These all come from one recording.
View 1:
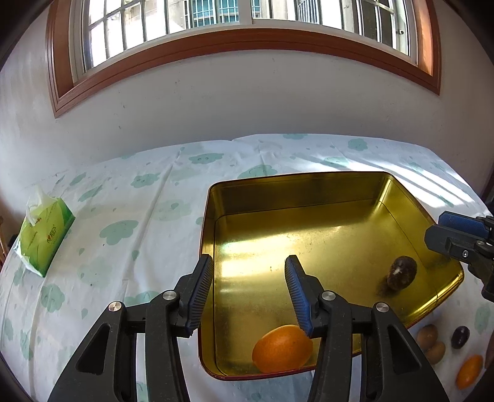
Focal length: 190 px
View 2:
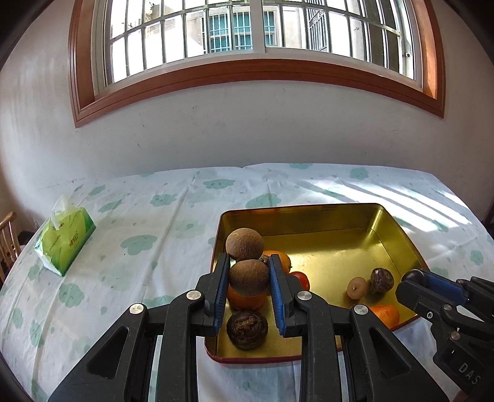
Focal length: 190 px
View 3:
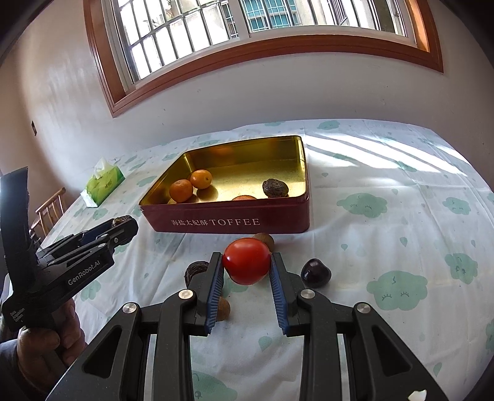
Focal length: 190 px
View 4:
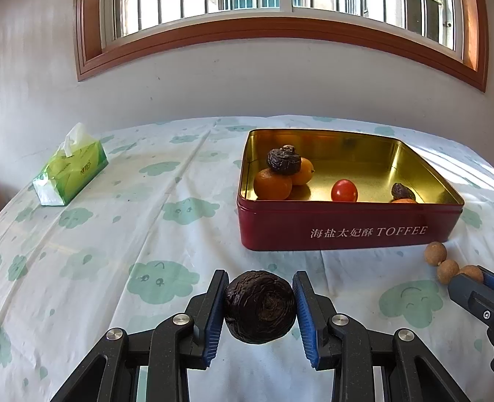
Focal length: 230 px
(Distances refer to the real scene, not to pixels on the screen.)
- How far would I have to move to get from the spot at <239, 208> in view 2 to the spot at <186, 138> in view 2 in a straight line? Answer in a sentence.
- The distance from the spot at <239, 208> in view 2 to the spot at <186, 138> in view 2 is 36.8cm.
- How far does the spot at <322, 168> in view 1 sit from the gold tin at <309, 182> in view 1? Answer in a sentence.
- The estimated distance from the spot at <322, 168> in view 1 to the gold tin at <309, 182> in view 1 is 11.9cm.
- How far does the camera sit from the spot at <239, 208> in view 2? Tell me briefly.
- The spot at <239, 208> in view 2 sits 32.8cm from the camera.
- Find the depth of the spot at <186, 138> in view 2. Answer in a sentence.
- The camera sees the spot at <186, 138> in view 2 at a depth of 55.5cm.
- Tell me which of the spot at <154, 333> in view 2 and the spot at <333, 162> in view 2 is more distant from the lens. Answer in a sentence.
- Between the spot at <154, 333> in view 2 and the spot at <333, 162> in view 2, the object deeper in the scene is the spot at <333, 162> in view 2.
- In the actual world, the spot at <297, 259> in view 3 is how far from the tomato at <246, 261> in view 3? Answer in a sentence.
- Between the spot at <297, 259> in view 3 and the tomato at <246, 261> in view 3, the distance is 9.4cm.
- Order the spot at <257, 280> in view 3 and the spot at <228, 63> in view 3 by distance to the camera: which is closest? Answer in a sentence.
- Measured from the camera, the closer of the spot at <257, 280> in view 3 and the spot at <228, 63> in view 3 is the spot at <257, 280> in view 3.
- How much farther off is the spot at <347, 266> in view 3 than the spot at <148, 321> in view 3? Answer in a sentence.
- Seen from the camera, the spot at <347, 266> in view 3 lies further off than the spot at <148, 321> in view 3 by about 9.9cm.
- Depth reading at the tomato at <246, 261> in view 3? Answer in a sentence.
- The distance from the camera to the tomato at <246, 261> in view 3 comes out to 10.9cm.
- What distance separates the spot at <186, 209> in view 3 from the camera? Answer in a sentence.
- The distance from the camera to the spot at <186, 209> in view 3 comes out to 22.2cm.
